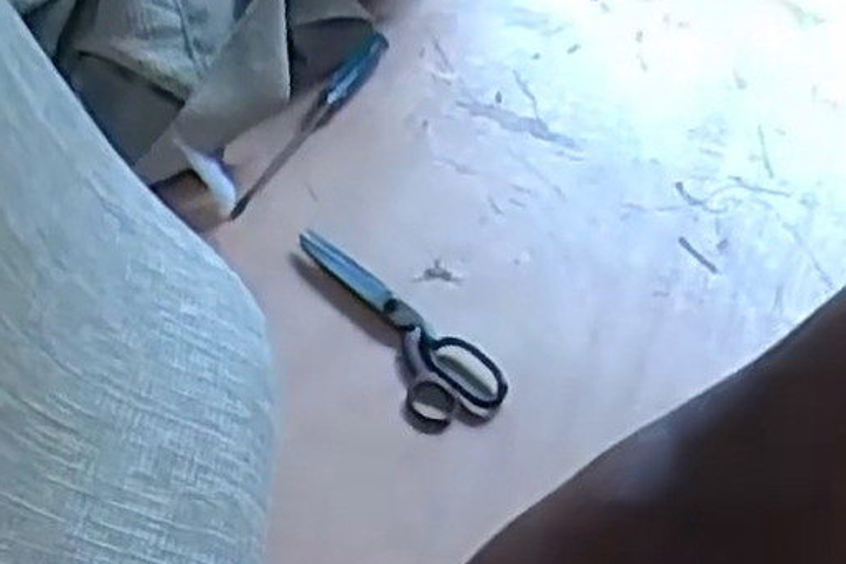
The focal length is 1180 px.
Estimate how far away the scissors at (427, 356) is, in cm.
80.6
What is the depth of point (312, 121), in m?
0.898
